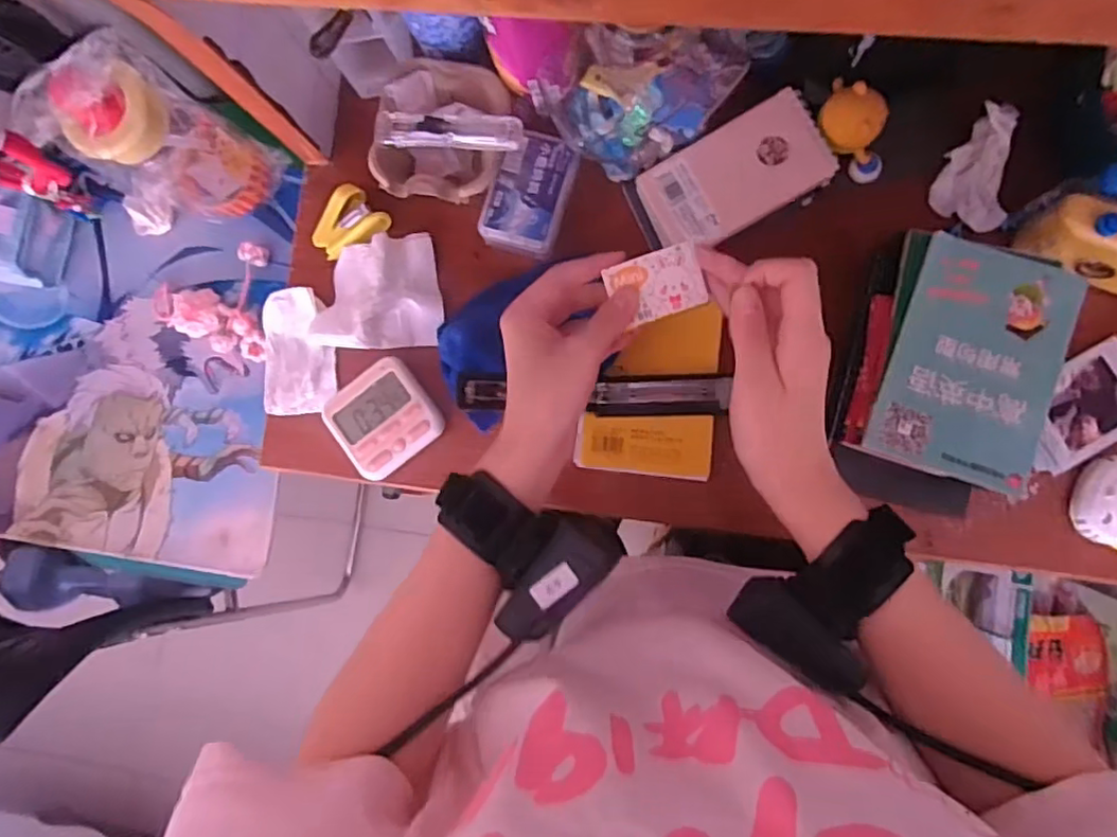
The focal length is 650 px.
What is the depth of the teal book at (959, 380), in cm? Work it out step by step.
Edge pixels: (1001, 248), (935, 474)
Physical size ~ 14.8 cm
Size in the image = sqrt((1001 - 935)**2 + (474 - 248)**2) = 235 px
Distance = focal length * physical size / size in the image = 650 * 14.8 / 235 = 40.9 cm
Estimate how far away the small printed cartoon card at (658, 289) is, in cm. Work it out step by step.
Edge pixels: (607, 294), (699, 264)
Physical size ~ 5.6 cm
Size in the image = sqrt((699 - 607)**2 + (294 - 264)**2) = 97 px
Distance = focal length * physical size / size in the image = 650 * 5.6 / 97 = 37.5 cm
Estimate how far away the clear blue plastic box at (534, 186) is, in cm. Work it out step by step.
Edge pixels: (547, 135), (510, 250)
Physical size ~ 9.6 cm
Size in the image = sqrt((547 - 510)**2 + (250 - 135)**2) = 121 px
Distance = focal length * physical size / size in the image = 650 * 9.6 / 121 = 51.6 cm
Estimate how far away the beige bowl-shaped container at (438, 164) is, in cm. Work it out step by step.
Edge pixels: (439, 60), (440, 200)
Physical size ~ 11.3 cm
Size in the image = sqrt((440 - 439)**2 + (200 - 60)**2) = 140 px
Distance = focal length * physical size / size in the image = 650 * 11.3 / 140 = 52.5 cm
